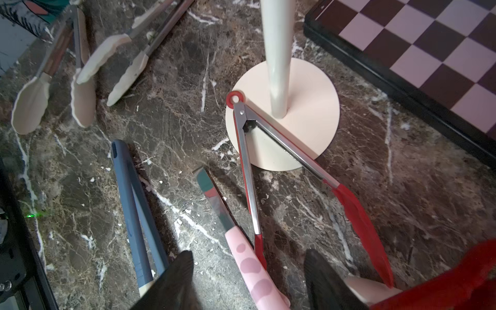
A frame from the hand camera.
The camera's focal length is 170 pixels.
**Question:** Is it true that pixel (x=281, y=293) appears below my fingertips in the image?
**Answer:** Yes.

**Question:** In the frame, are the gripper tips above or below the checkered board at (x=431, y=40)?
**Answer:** The gripper tips appear below the checkered board at (x=431, y=40) in the frame.

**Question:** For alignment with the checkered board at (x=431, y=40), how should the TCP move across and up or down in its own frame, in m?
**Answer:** The gripper should go 0.184 m right and 0.110 m up.

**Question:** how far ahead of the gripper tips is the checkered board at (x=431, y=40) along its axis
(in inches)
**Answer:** Looks like 5.7 in.

